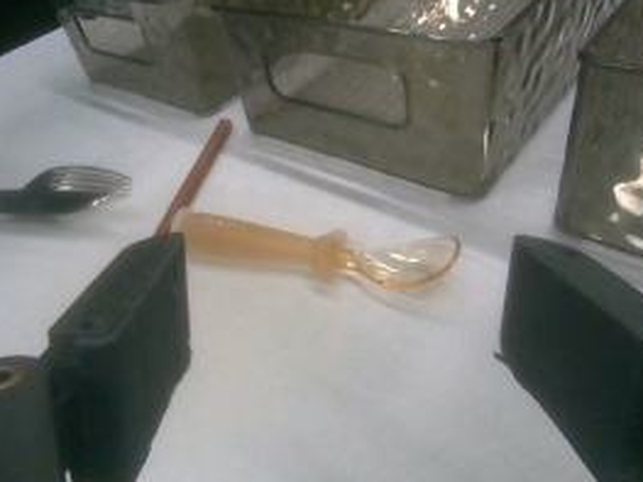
[request] what's the real distance the amber plastic spoon at 319,253 to pixel 629,128
(in inches)
[reply] Just about 4.8 inches.
[request] Estimate the distance from the camera to pixel 372,162. (in inches)
[reply] 10.6 inches or so.
[request] I'm checking: pixel 372,236 further than 7 inches from the camera? True or false?
[reply] True.
[request] delta depth pixel 13,118 vs pixel 470,170? (in inches)
[reply] About 6.0 inches further away.
